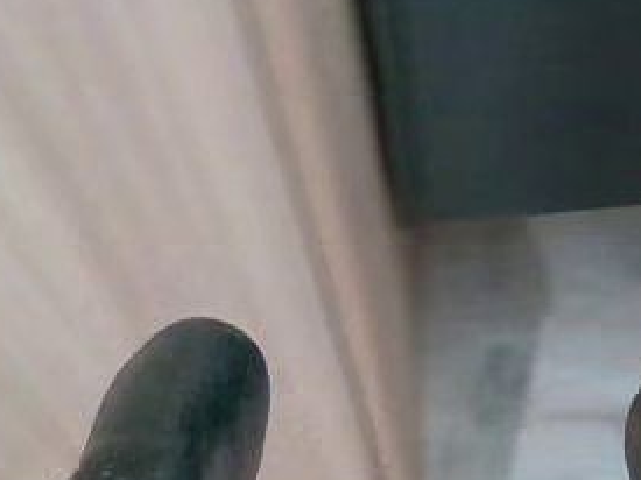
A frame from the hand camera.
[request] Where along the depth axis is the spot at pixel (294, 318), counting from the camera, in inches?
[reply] 19.9
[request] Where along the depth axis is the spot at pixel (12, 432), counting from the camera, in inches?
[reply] 24.2
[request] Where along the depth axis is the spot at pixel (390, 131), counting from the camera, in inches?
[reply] 24.9
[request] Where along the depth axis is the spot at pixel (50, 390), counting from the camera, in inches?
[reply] 22.5
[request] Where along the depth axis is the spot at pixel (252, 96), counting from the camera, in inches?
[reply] 15.6
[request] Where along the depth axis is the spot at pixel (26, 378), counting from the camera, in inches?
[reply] 22.2
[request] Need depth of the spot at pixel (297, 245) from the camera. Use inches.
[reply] 18.2
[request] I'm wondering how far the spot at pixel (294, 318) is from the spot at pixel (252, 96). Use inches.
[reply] 5.9
